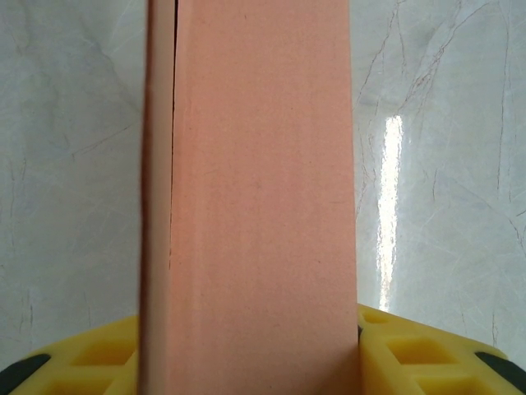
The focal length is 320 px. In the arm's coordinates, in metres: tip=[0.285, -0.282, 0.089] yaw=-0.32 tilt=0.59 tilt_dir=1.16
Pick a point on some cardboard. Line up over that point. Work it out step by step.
Cardboard: pixel (249, 277)
Going straight down, the gripper lands at: (261, 320)
Error right in the picture ≈ -0.004 m
Error up in the picture ≈ 0.016 m
Picture right, in the arm's axes = (cos(yaw), sin(yaw)) = (cos(-0.32), sin(-0.32)) = (0.949, -0.315)
Picture up, in the arm's axes = (-sin(yaw), cos(yaw)) = (0.315, 0.949)
Move = error right · picture right + error up · picture up = -0.004 · (0.949, -0.315) + 0.016 · (0.315, 0.949) = (0.001, 0.016) m
New position = tip + move = (0.285, -0.282) + (0.001, 0.016) = (0.286, -0.266) m
Length of the move = √(0.001² + 0.016²) = 0.016 m
Lined up already (within 0.02 m)? 0.016 < 0.02, so yes
